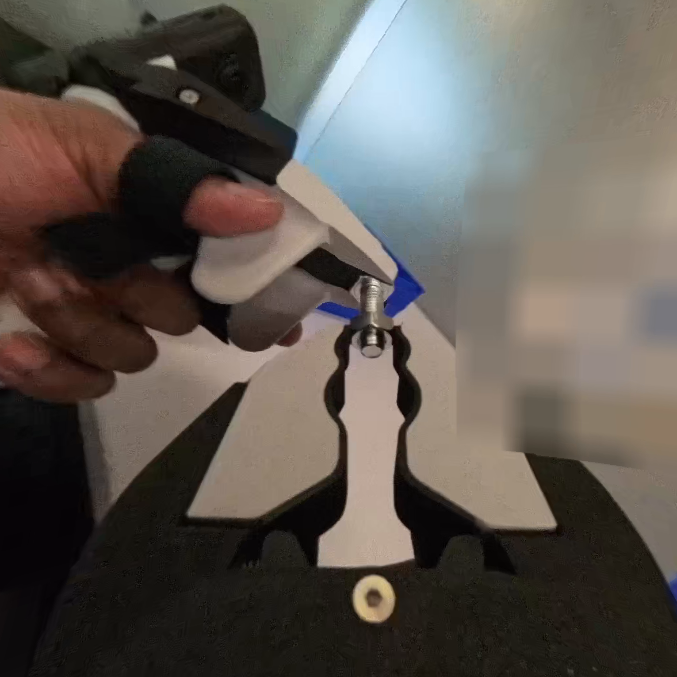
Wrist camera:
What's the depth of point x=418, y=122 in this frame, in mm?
about 1046 millimeters
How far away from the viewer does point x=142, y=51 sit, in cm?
about 17.1 centimeters
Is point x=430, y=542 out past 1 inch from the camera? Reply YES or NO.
YES
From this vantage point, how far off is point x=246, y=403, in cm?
about 8.8 centimeters
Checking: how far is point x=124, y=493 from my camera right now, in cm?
about 6.9 centimeters
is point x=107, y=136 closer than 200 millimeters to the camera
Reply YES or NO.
YES
